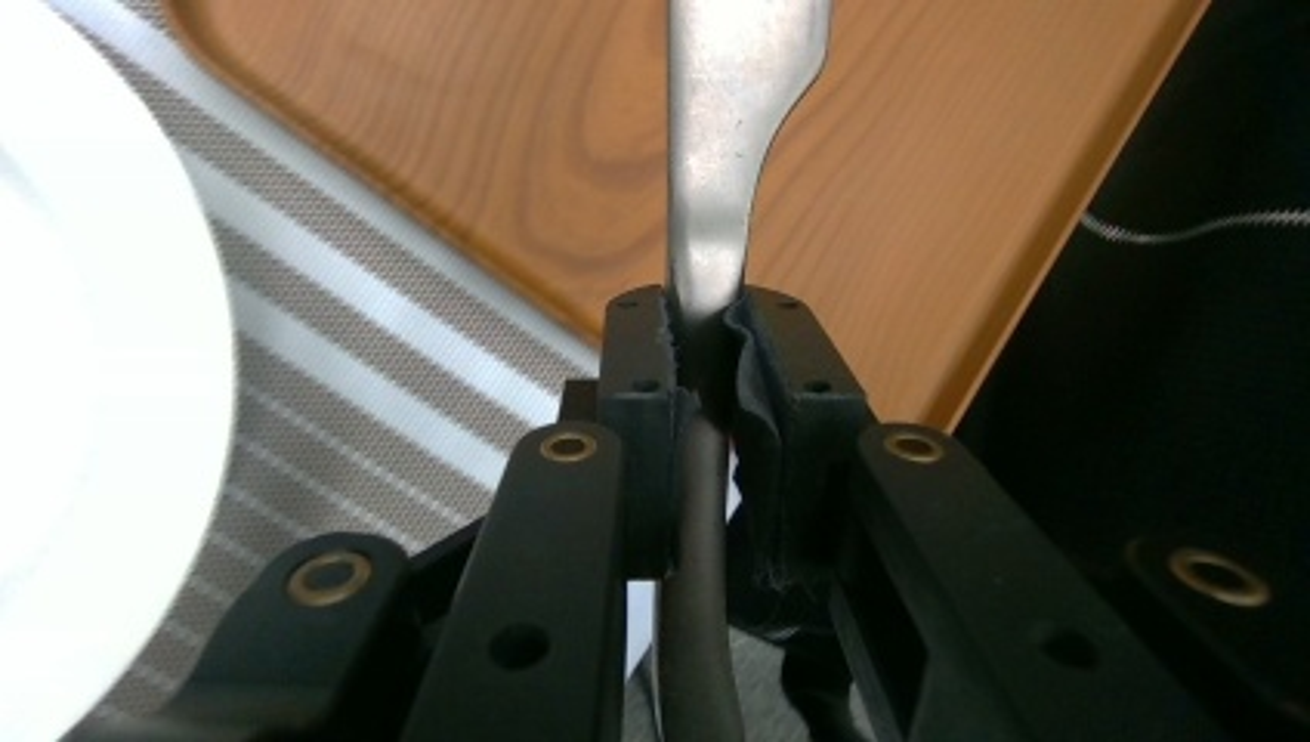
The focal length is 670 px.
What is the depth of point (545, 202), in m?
0.203
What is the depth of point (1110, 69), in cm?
24.8
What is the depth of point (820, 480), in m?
0.082
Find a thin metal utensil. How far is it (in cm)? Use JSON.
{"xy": [749, 44], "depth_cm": 9.0}
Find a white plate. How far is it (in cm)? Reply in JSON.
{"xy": [115, 319], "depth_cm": 15.7}
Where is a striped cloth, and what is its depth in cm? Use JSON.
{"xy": [406, 366], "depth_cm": 19.5}
